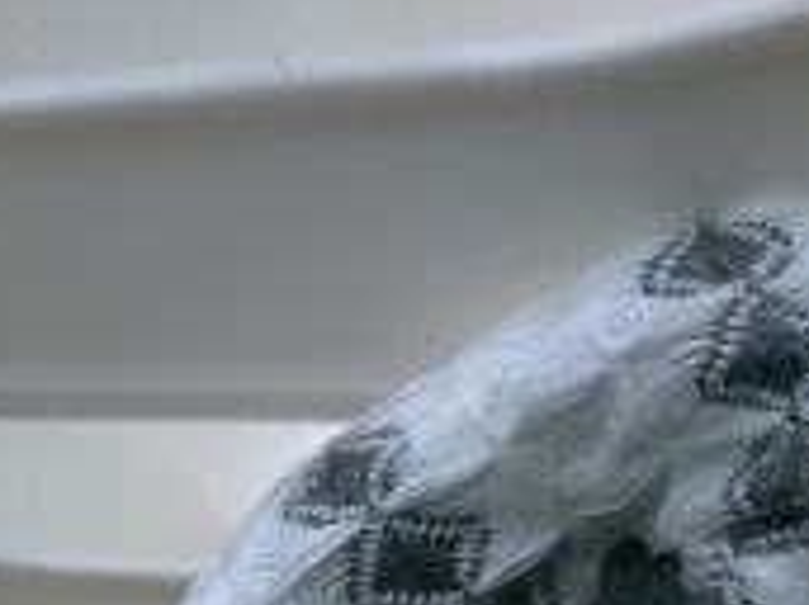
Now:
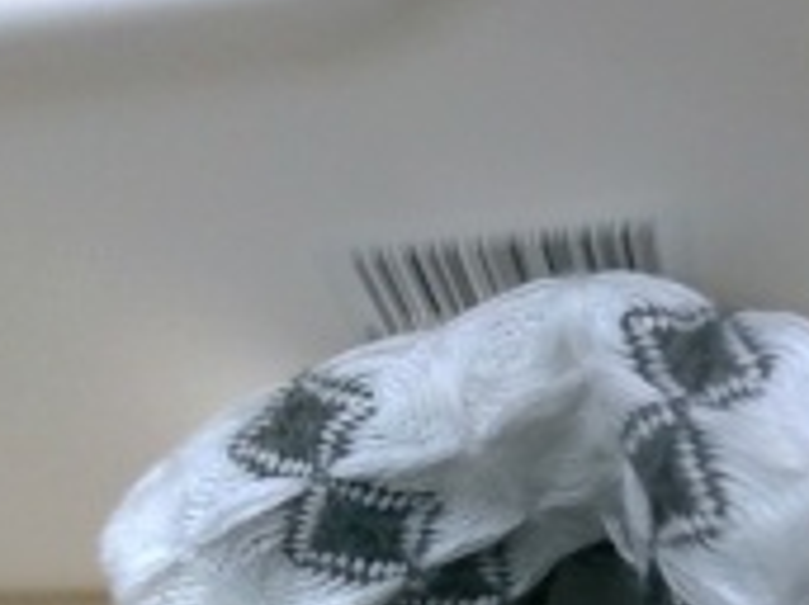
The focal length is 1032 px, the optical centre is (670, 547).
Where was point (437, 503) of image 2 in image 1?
moved
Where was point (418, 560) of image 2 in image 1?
moved
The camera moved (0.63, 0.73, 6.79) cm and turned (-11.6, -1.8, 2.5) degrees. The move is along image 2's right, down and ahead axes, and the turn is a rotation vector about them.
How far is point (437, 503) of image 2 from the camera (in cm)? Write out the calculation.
Same point in image 1: it moved, so can't triangulate
Depth ~ 7.8 cm
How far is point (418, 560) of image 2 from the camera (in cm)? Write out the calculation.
Same point in image 1: it moved, so can't triangulate
Depth ~ 8.0 cm
